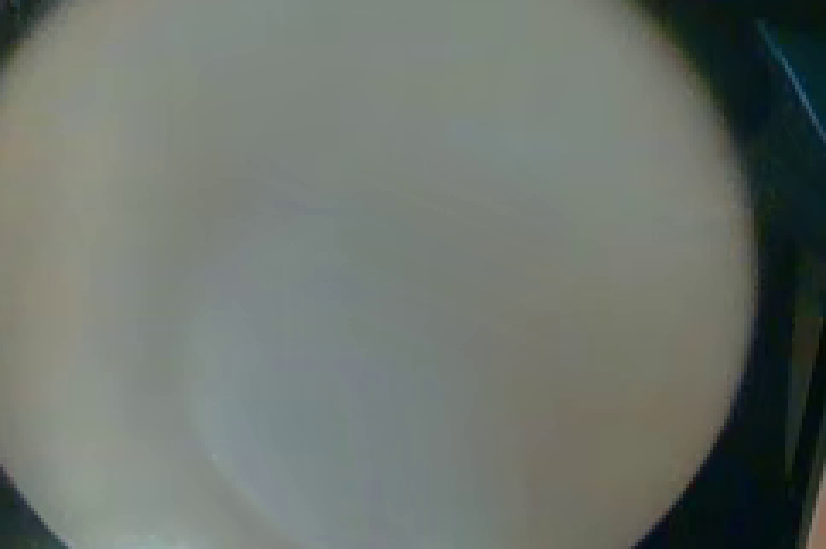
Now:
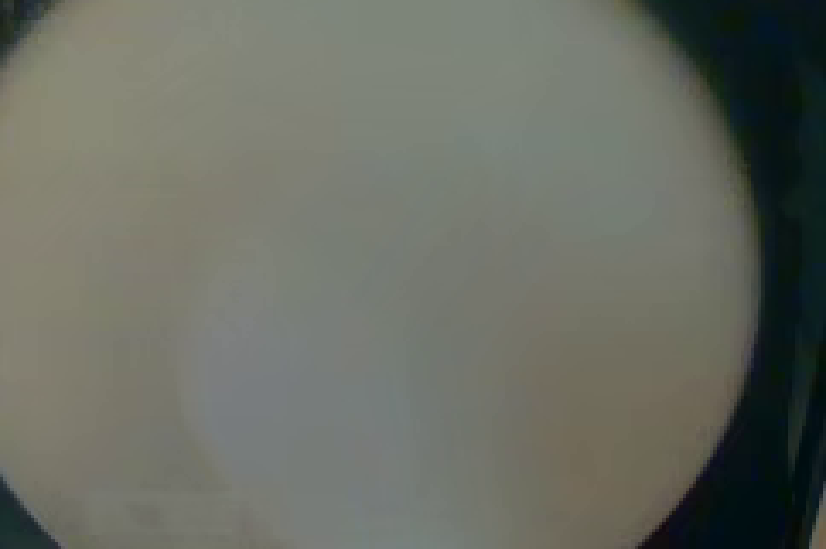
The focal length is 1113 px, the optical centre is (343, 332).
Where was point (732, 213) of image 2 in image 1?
moved
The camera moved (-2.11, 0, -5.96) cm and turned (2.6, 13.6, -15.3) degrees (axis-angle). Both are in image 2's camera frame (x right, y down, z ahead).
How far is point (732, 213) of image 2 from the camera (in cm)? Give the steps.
Match in image 1: it moved, so can't triangulate
Depth ≈ 7.6 cm
